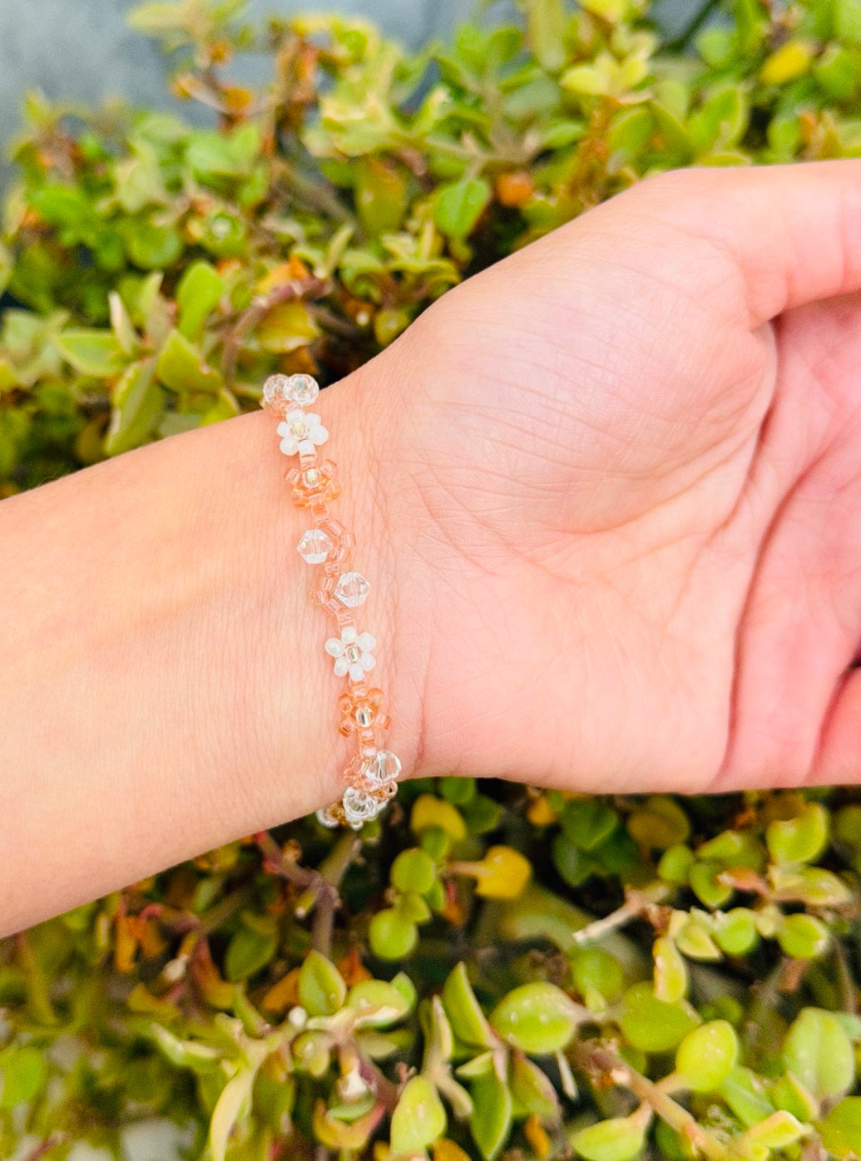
To grasp the green leaf at 134,409, the gripper must open about 0.3 in.
Taking its longest dimension, the beaded bracelet measures about 2.3 in.
The beaded bracelet is roughly 0.3 in across.
The real-world distance between the beaded bracelet at 337,601 and the green leaf at 134,409 is approximately 1.4 in.
